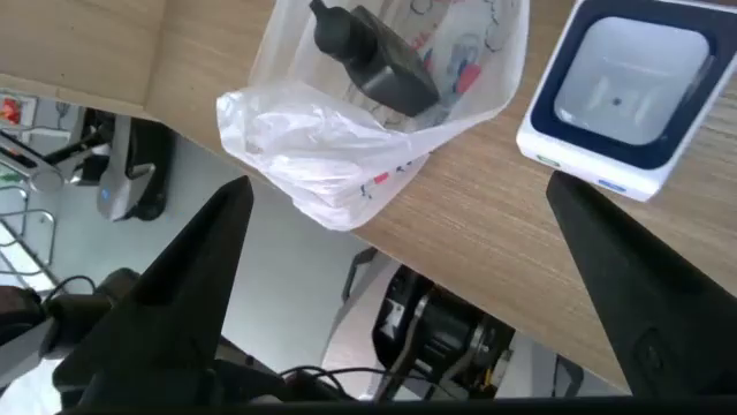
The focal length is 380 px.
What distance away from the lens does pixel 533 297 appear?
296mm

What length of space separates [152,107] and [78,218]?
2.017 m

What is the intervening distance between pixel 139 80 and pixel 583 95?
60.5cm

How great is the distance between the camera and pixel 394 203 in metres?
0.359

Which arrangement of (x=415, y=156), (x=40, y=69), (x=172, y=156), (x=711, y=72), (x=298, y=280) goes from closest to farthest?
(x=711, y=72) < (x=415, y=156) < (x=40, y=69) < (x=298, y=280) < (x=172, y=156)

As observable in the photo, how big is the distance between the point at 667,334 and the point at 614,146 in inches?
7.41

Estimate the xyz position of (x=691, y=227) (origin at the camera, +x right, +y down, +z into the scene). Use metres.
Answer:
(0.217, 0.015, 0.253)

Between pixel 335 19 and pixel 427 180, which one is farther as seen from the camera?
pixel 427 180

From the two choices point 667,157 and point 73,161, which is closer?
point 667,157

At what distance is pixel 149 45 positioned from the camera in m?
0.565

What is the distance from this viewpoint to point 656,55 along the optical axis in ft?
0.710

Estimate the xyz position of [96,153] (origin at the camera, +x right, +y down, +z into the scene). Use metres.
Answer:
(-1.148, -0.218, 1.581)

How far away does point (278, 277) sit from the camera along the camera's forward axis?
1369 mm

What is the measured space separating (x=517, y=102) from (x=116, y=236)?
213.0 cm

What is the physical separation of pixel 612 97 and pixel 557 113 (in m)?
0.030

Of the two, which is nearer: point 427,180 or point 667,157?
point 667,157

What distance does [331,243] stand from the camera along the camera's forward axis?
1258 millimetres

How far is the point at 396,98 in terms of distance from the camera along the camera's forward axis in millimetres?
307

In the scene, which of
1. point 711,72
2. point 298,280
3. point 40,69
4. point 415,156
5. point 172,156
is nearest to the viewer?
point 711,72

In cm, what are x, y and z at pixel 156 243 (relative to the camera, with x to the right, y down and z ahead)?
(-98.3, 17.7, 174.1)

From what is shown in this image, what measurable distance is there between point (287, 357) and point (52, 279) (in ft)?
5.988

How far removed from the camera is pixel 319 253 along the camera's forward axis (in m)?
1.281

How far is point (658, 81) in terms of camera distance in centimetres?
21.6
